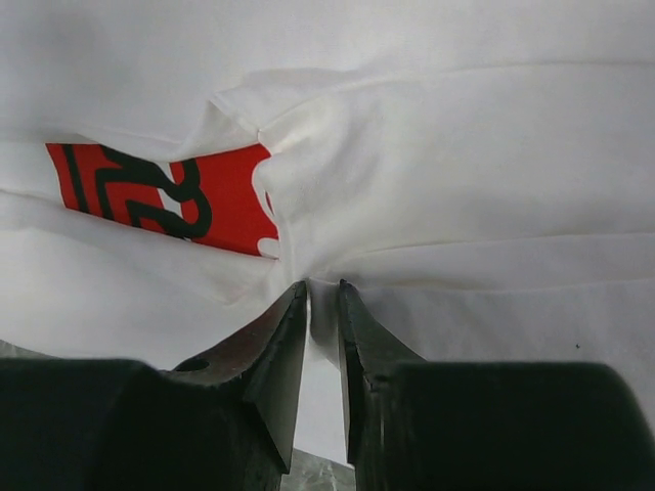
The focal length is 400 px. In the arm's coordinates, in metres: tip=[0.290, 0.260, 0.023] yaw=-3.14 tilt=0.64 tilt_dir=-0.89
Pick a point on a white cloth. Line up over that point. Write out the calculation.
White cloth: pixel (461, 168)
Spot straight below the gripper: (322, 292)
Error right in the image ≈ 0.044 m
Error up in the image ≈ 0.050 m
Image right, in the arm's axes = (cos(yaw), sin(yaw)) = (cos(-3.14), sin(-3.14)) = (-1.000, -0.002)
Image up, in the arm's axes = (-sin(yaw), cos(yaw)) = (0.002, -1.000)
Move = error right × image right + error up × image up = 0.044 × (-1.000, -0.002) + 0.050 × (0.002, -1.000) = (-0.044, -0.050) m
Target = tip + move = (0.290, 0.260) + (-0.044, -0.050) = (0.246, 0.210) m
Distance to move = √((-0.044)² + (-0.050)²) = 0.067 m
Lined up already (within 0.02 m)? 0.067 ≥ 0.02, so no
